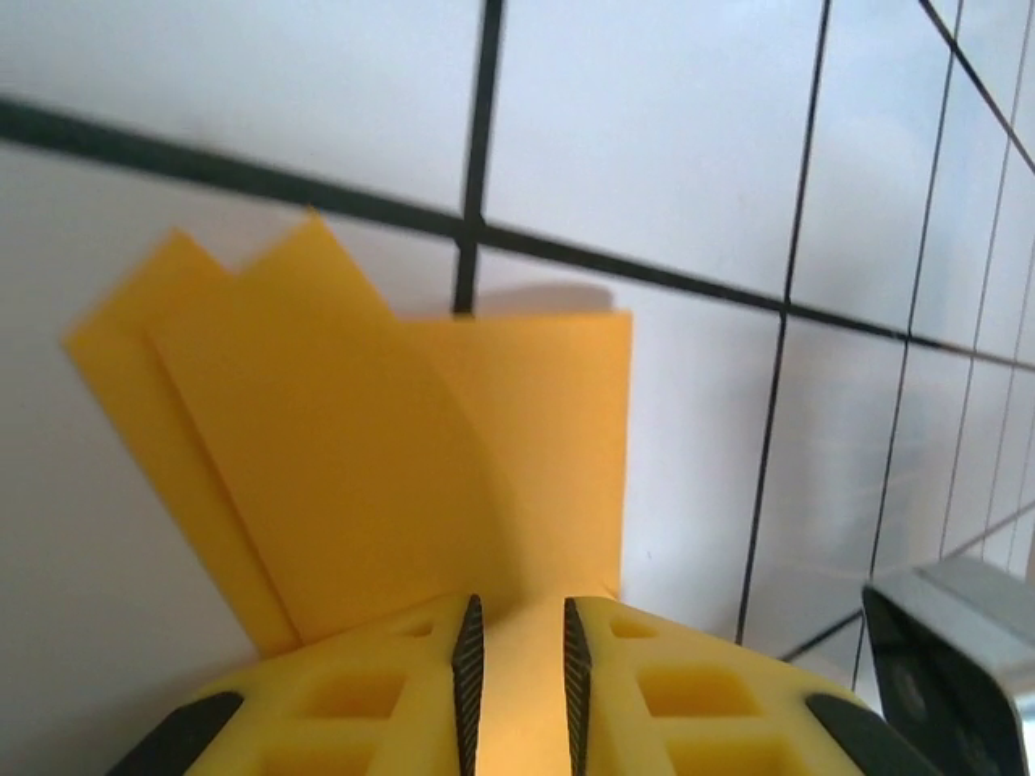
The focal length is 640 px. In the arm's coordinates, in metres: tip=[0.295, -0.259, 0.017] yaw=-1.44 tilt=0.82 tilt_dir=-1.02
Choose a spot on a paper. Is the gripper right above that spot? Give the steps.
Paper: pixel (374, 469)
Spot straight below the gripper: (491, 607)
Gap right in the image ≈ -0.020 m
Gap up in the image ≈ 0.026 m
Image right, in the arm's axes = (cos(yaw), sin(yaw)) = (cos(-1.44), sin(-1.44)) = (0.130, -0.991)
Image up, in the arm's axes = (-sin(yaw), cos(yaw)) = (0.991, 0.130)
Move = gap right · image right + gap up · image up = -0.020 · (0.130, -0.991) + 0.026 · (0.991, 0.130) = (0.023, 0.023) m
New position = tip + move = (0.295, -0.259) + (0.023, 0.023) = (0.318, -0.236) m
Length of the move = √(0.023² + 0.023²) = 0.033 m
Lined up (within 0.02 m)? 0.033 ≥ 0.02, so no
